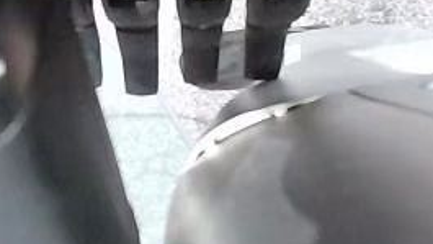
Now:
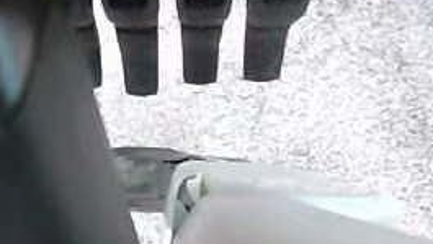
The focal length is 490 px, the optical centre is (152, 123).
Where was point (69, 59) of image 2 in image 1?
on the gripper
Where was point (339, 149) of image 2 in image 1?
out of view
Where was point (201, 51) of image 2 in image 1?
on the gripper
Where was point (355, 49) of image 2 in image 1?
out of view
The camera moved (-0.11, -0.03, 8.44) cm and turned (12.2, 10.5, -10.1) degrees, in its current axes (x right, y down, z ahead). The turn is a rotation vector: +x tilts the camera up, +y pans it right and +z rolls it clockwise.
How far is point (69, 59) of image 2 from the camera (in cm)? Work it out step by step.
In image 1: it moves with the camera, so can't triangulate
Depth by eye: about 6.8 cm
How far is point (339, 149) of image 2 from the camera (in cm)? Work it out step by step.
In image 1: out of view, so can't triangulate
Depth by eye: about 49.9 cm
